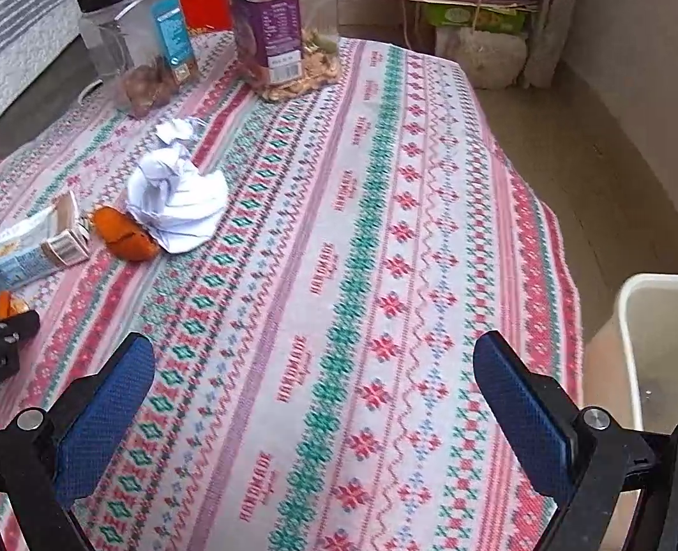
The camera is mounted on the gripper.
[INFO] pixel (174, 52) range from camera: 34.3 cm
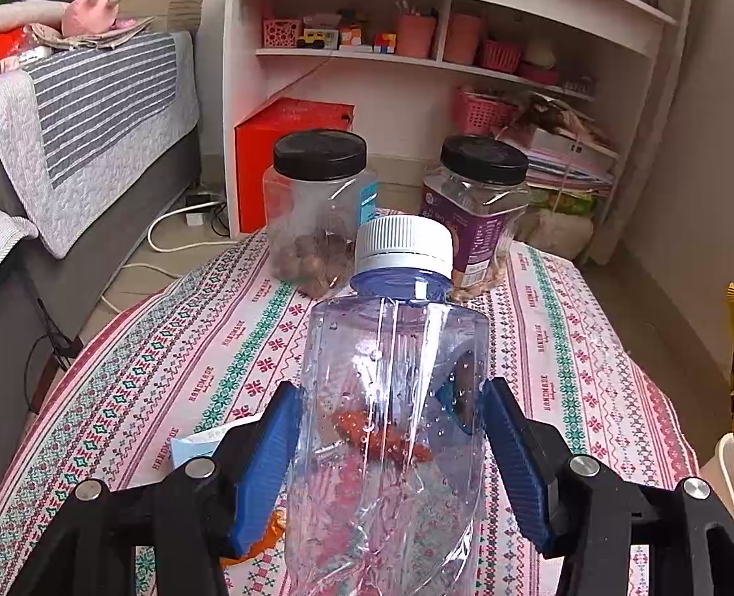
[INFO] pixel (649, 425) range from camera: 31.9 cm
